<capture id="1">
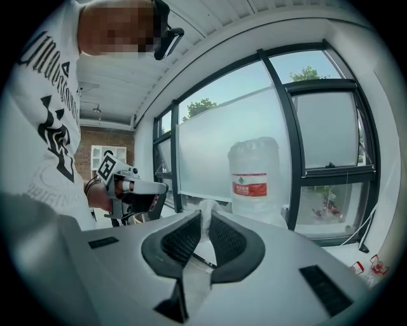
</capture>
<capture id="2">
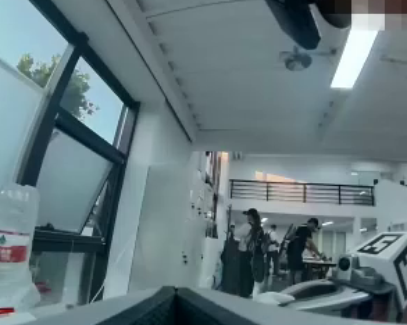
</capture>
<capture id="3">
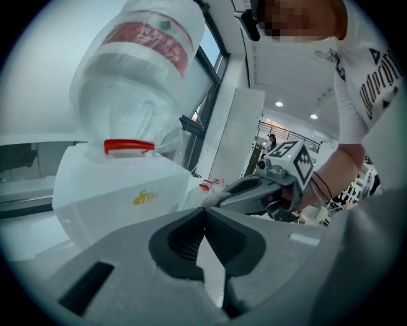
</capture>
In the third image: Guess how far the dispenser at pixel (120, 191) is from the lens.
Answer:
11.5 cm
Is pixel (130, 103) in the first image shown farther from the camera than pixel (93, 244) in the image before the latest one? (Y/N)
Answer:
Y
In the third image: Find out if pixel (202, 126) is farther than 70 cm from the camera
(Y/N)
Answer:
Y
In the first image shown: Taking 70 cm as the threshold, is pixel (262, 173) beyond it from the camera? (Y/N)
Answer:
N
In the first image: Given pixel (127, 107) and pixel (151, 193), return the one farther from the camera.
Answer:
pixel (127, 107)
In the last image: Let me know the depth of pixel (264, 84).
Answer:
188.4 cm
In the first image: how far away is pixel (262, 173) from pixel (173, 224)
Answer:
40.2 cm
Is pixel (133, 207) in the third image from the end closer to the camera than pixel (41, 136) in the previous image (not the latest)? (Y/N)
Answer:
Y
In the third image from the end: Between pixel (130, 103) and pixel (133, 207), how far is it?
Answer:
282.5 cm
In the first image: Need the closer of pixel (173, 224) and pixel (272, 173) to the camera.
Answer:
pixel (173, 224)
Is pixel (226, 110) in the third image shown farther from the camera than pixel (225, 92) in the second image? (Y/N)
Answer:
N
